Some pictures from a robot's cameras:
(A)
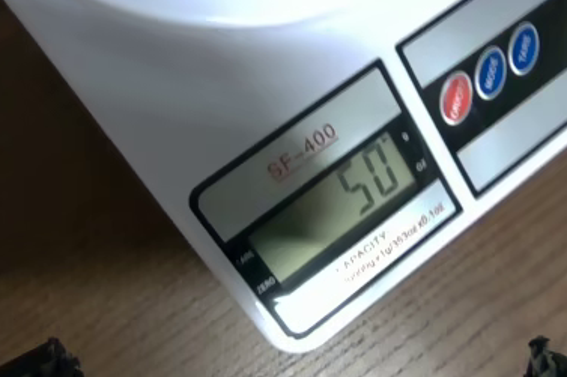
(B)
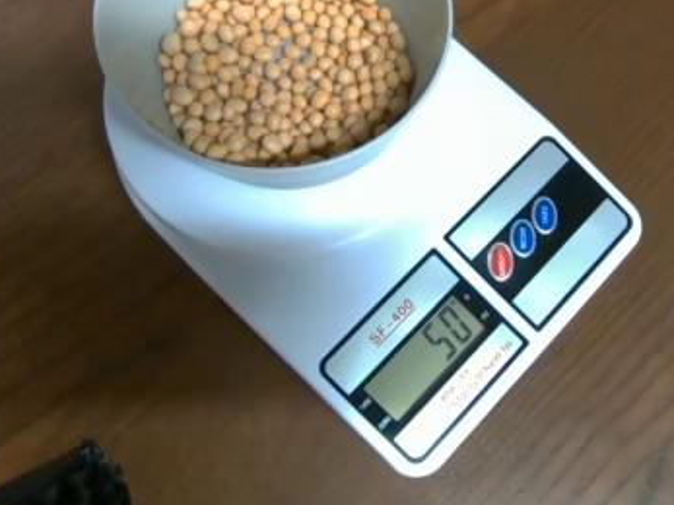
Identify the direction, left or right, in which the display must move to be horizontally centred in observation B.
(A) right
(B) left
(B)
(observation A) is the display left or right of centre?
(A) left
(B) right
(B)
